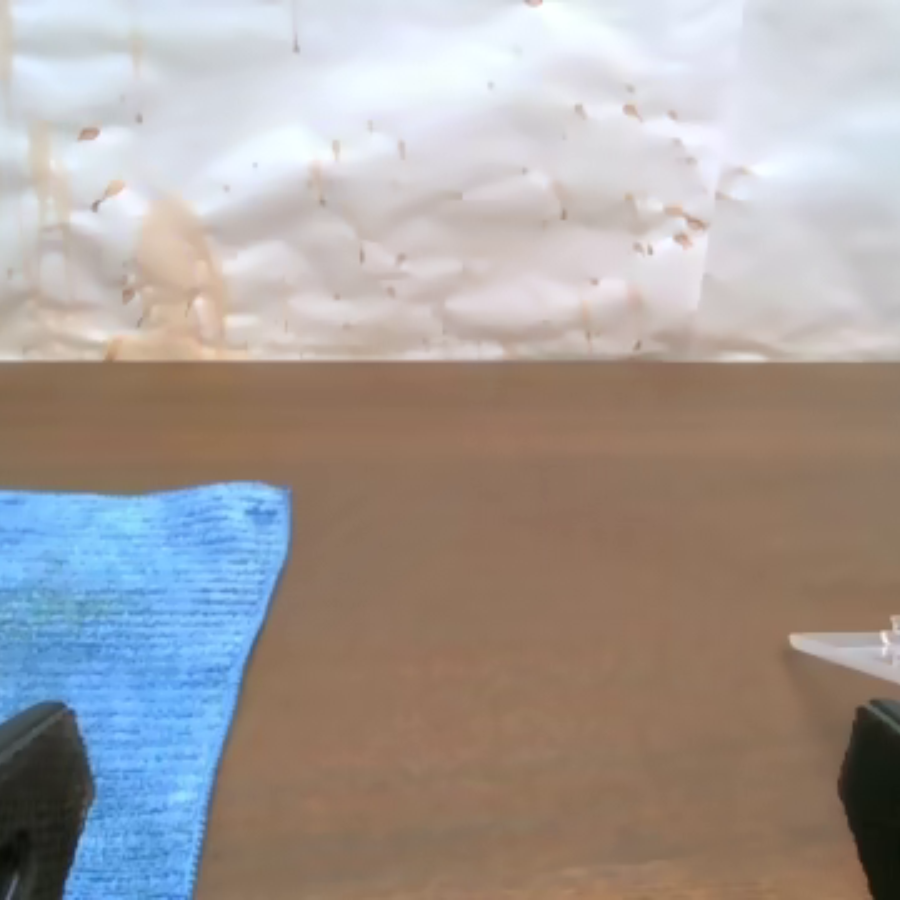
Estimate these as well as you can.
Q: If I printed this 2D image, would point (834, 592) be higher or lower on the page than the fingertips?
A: Point (834, 592) is higher in the 2D image.
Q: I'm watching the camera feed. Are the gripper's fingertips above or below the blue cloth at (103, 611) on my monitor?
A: The gripper's fingertips appear below the blue cloth at (103, 611) in the 2D image.
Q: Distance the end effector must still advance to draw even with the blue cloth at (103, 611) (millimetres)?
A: Ignoring sideways offset, the blue cloth is ahead of the fingertips along the approach axis by 216 mm.
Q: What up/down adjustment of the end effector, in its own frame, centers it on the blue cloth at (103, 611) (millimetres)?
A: The up/down move of the end effector in its own frame that lines it up with the blue cloth at (103, 611) is 155 mm down.
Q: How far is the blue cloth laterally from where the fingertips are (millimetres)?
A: Measured sideways from the fingers, the position of the blue cloth is 170 mm left.
